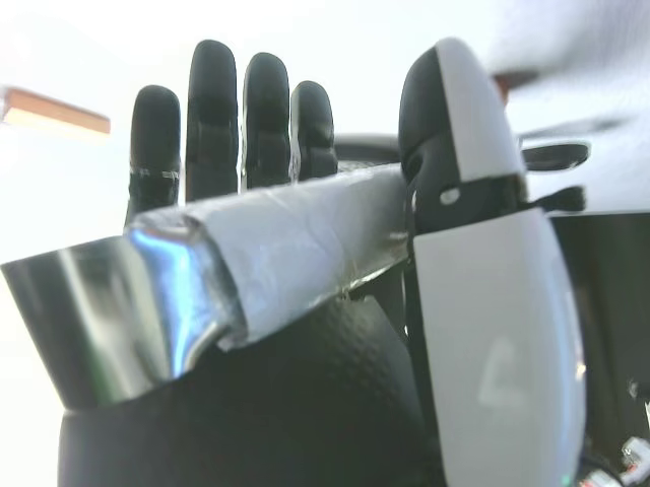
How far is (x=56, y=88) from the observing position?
19.8 cm

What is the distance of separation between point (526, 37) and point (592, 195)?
0.357 m

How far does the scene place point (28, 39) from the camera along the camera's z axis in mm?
153

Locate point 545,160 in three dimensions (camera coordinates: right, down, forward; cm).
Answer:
(17.1, -7.8, 24.5)

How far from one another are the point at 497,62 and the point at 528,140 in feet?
0.369

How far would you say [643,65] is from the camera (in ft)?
0.517

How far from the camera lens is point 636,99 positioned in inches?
7.40

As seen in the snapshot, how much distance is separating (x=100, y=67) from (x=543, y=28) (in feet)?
0.776

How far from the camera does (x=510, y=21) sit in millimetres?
141

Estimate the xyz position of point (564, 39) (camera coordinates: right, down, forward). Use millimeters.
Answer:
(115, -108, 147)

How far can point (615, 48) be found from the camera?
0.487 ft

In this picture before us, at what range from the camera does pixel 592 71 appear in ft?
0.548

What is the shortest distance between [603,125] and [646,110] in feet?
0.089

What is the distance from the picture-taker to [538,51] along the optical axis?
0.157 meters

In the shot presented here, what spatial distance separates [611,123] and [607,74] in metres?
0.070

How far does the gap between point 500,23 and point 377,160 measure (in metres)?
0.172

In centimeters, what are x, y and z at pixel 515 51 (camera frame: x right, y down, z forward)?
(9.7, -10.8, 15.8)

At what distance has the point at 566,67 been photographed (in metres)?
0.166
